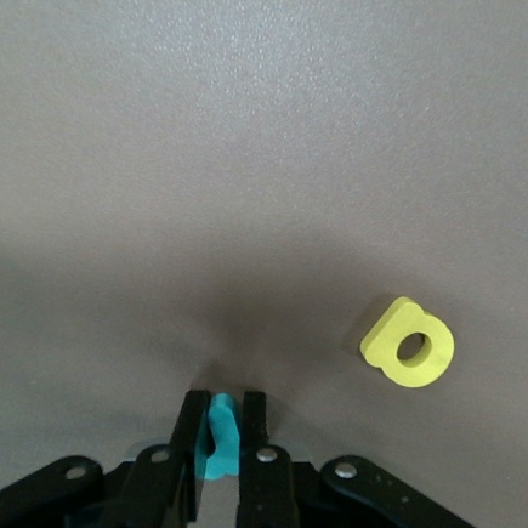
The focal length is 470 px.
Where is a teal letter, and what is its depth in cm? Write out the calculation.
Pixel: (219, 437)
Endpoints: (222, 393), (222, 476)
Size in the image = 476 − 393 = 83 px
True size ≈ 2.6 cm
Distance = focal length × true size ÷ size in the image = 470 × 2.6 ÷ 83 = 14.7 cm
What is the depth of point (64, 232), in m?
0.145
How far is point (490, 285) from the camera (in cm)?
15.0
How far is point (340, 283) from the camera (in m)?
0.149
